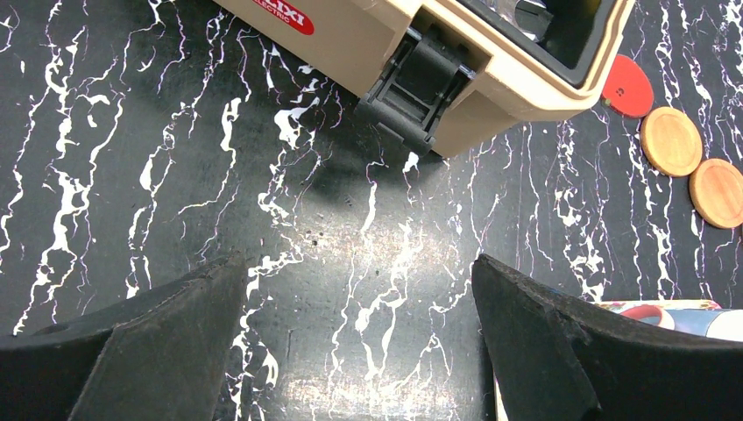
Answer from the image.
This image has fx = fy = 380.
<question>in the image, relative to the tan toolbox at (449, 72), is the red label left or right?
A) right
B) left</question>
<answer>B) left</answer>
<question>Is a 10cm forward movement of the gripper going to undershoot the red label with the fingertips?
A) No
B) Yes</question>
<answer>B) Yes</answer>
